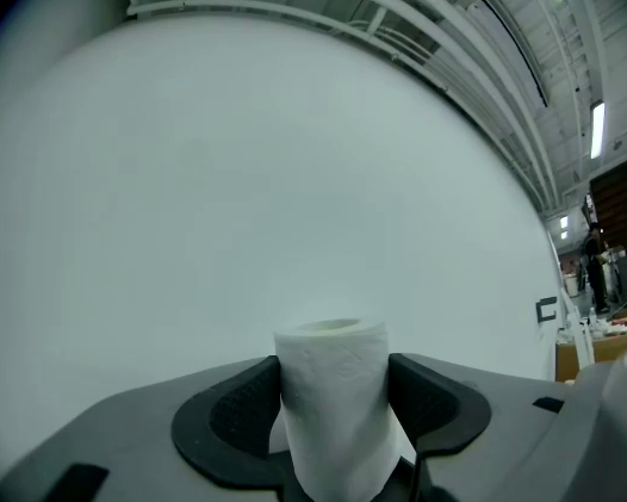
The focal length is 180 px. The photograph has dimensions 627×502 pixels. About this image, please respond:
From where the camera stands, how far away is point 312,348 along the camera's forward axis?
69 millimetres

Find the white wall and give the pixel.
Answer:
(243, 179)

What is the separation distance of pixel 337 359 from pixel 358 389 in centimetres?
1.9

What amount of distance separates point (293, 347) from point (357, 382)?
3.3 cm

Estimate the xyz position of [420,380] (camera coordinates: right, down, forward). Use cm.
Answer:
(4.1, 5.0, 5.2)

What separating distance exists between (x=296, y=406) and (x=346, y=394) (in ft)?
0.091

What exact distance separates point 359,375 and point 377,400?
21 millimetres

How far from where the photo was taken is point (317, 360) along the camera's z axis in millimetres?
68

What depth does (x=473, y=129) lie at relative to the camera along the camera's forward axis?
3.098 ft

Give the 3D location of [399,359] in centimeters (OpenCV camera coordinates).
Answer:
(4.1, 5.1, 7.1)

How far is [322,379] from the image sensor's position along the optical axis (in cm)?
6.7

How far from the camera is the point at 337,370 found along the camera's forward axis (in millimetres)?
66

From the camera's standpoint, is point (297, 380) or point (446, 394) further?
point (297, 380)

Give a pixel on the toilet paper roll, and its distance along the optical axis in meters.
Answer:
[336, 435], 0.059 meters

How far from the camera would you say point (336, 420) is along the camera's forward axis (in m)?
0.063

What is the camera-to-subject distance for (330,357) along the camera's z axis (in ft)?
0.220

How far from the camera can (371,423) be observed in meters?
0.063

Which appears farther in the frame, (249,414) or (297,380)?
(297,380)
